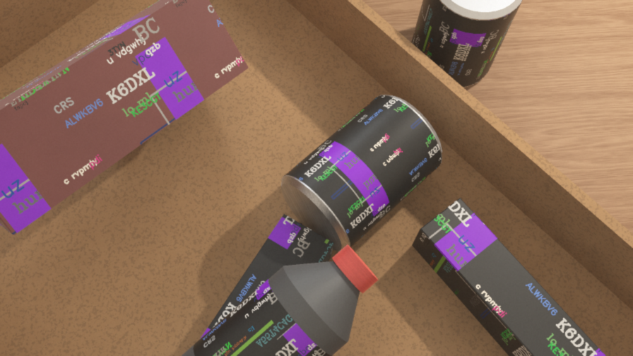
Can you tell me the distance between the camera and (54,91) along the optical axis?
498 millimetres

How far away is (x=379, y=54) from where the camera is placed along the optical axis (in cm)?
62.4

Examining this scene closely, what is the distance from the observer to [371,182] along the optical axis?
0.545 metres

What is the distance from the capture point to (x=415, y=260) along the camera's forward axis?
23.41 inches

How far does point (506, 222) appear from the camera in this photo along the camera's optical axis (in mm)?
611

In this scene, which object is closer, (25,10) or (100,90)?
(100,90)

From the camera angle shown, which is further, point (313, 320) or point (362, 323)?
point (362, 323)

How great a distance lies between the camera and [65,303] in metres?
0.570

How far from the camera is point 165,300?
57.4 centimetres

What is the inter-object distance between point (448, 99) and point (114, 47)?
25.4 centimetres

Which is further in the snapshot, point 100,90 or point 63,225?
point 63,225

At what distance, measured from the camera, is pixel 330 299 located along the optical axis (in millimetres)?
458

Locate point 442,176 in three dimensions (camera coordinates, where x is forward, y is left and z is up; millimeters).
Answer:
(625, -105, 1)

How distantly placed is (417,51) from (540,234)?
0.585ft

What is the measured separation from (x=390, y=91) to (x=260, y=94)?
0.370ft

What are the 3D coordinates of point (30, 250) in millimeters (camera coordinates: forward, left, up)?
(586, 223, -56)

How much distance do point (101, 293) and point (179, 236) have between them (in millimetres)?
73
